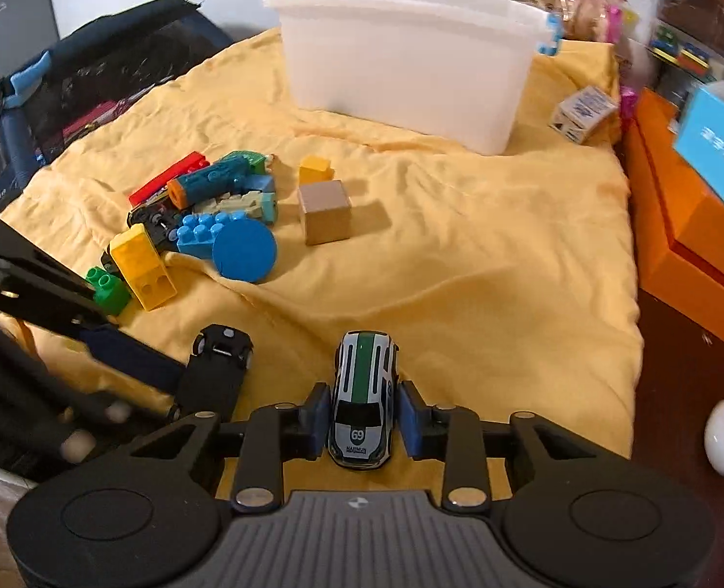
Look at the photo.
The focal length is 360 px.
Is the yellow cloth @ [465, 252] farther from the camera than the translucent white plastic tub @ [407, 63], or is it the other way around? translucent white plastic tub
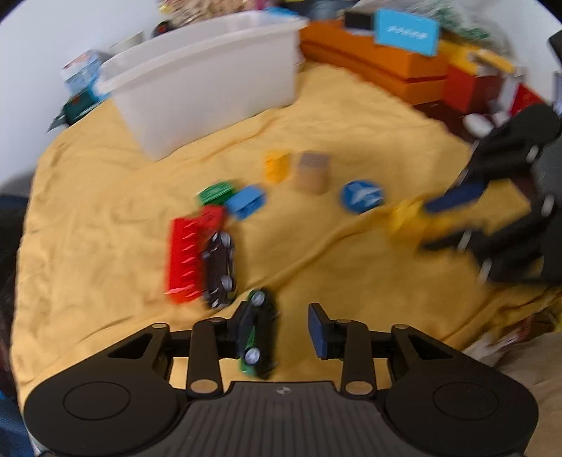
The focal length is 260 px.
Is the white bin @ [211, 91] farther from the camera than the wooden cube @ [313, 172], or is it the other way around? white bin
